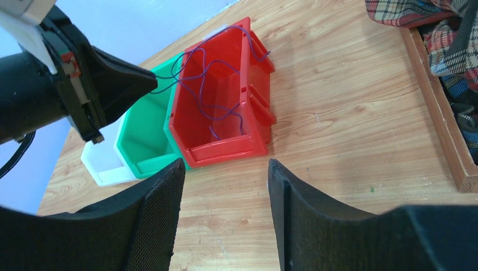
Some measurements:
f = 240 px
distance, fingertips to the green plastic bin seen at (x=146, y=145): 12.1 inches
TCP proximity winner the red plastic bin seen at (x=229, y=88) vs the wooden tray seen at (x=463, y=167): The wooden tray
